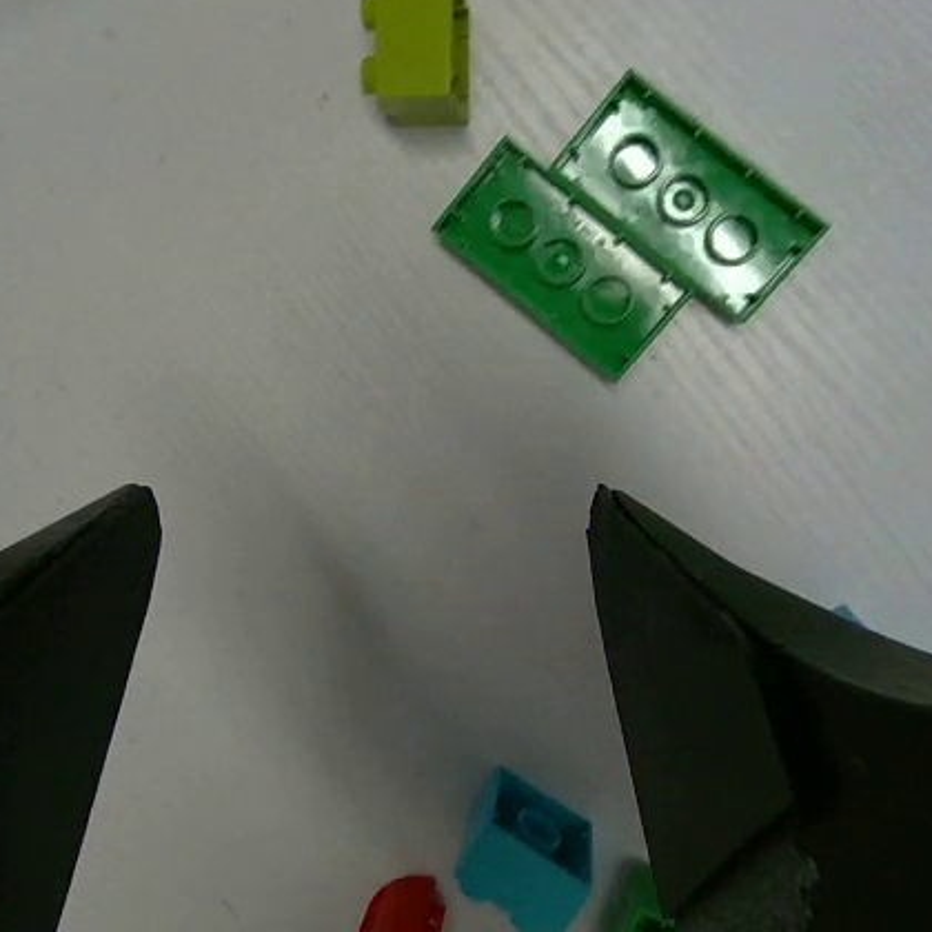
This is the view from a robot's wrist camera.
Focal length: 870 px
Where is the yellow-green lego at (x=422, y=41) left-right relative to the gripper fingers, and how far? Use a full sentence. The lateral move that lines the hand up with the yellow-green lego at (x=422, y=41) is 9 millimetres right.
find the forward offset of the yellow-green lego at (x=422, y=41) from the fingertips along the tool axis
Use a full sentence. In the pointing direction, the distance still to close between the jaws and the yellow-green lego at (x=422, y=41) is 121 millimetres.
